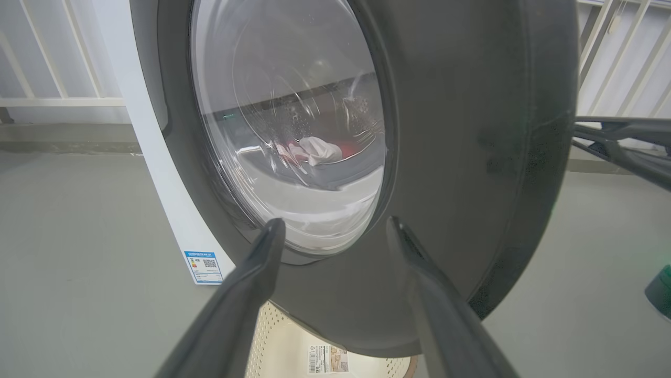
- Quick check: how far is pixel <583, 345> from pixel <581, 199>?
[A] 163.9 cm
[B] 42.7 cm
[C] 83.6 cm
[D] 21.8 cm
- [C] 83.6 cm
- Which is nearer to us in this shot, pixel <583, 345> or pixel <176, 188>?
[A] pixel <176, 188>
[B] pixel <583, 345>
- [A] pixel <176, 188>
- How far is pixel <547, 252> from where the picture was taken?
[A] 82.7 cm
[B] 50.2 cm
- [A] 82.7 cm
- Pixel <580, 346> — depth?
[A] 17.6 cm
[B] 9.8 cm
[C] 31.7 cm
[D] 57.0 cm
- [D] 57.0 cm
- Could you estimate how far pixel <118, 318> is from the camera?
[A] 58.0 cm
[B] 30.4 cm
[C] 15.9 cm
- [A] 58.0 cm
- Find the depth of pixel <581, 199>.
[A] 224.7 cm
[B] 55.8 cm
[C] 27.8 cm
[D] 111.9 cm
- [D] 111.9 cm
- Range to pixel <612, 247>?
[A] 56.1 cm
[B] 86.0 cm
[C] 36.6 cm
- [B] 86.0 cm
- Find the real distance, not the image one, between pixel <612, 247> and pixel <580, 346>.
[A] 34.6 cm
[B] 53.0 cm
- [B] 53.0 cm
